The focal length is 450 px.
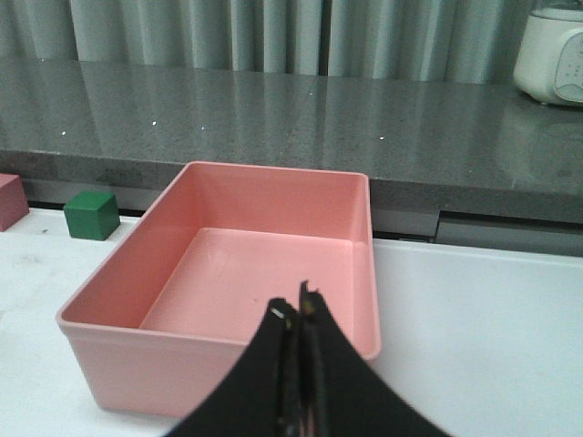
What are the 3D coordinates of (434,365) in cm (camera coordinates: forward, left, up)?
(43.6, -14.1, -15.2)

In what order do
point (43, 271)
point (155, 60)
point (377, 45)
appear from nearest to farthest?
point (43, 271), point (377, 45), point (155, 60)

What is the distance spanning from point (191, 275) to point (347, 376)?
48.4 cm

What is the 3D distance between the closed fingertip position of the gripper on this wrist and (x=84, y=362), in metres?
0.297

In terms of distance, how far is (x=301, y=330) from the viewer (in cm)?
9.6

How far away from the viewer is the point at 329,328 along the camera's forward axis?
9.4 centimetres

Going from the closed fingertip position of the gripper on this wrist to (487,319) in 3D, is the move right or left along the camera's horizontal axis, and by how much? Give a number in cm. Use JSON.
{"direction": "right", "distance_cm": 21.5}

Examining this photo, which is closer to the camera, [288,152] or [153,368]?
[153,368]

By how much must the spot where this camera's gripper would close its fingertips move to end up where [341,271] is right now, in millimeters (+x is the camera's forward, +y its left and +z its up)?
(440, -62, -47)

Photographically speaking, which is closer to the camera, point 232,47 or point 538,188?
point 538,188

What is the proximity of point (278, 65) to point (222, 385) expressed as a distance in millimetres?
1154

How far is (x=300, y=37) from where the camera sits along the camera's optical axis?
111.1 centimetres

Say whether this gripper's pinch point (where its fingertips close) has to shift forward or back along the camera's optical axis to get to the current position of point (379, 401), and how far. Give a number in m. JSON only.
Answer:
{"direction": "back", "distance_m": 0.047}

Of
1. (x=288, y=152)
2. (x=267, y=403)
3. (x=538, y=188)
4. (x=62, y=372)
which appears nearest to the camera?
(x=267, y=403)

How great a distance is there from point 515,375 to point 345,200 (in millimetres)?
272

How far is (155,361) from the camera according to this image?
0.337 meters

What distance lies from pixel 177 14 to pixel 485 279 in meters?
0.996

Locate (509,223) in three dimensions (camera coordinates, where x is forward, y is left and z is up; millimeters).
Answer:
(616, -301, -21)

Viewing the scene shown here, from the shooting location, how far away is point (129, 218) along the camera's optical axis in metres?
0.652

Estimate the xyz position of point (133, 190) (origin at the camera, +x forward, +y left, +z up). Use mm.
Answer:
(642, 221, 25)

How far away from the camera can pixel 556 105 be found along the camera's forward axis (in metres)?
0.927

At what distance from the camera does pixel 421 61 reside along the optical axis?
110.7 centimetres

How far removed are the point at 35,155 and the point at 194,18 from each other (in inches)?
25.00

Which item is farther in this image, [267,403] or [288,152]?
[288,152]

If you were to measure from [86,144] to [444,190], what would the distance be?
0.508 m

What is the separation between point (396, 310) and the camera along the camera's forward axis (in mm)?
503

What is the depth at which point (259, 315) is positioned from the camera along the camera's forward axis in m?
0.484
